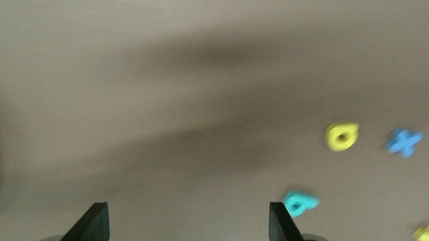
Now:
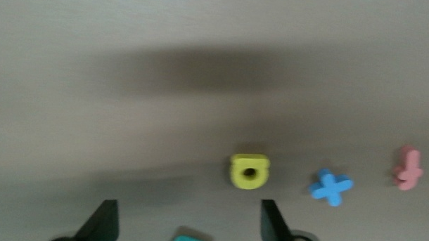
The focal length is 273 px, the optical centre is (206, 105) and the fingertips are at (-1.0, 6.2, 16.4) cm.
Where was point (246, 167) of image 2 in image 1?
[340, 133]
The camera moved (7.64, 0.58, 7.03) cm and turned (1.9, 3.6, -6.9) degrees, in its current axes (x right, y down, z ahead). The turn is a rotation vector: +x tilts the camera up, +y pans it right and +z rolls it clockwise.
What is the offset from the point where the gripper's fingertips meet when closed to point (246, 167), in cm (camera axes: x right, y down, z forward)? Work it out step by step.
Match in image 1: (340, 133)
Lens distortion: small
Corrected for the turn = (340, 133) rotated by (-1.9, -3.6, 6.9) degrees = (315, 156)
Parallax in x = 315 - 246 = 69 px
Pixels from centre = 315 - 206 = 109 px
Depth = (focal length · move right - pixels from centre · move ahead) / parallax = (273 · 7.64 - 109 · 7.03) / 69 = (2085.72 - 766.27) / 69 = 1319.45 / 69 = 19.1 cm
Right of the camera = (x - centre x) · depth / focal length = (246 - 206) · 19.1 / 273 = 2.8 cm
Down from the camera = (y - centre y) · depth / focal length = (167 - 105) · 19.1 / 273 = 4.3 cm
Offset = (right, down, depth) - fingertips = (2.8, 4.3, 19.1) - (-1.0, 6.2, 16.4) = (3.8, -1.9, 2.7) cm
Between the fingers? no
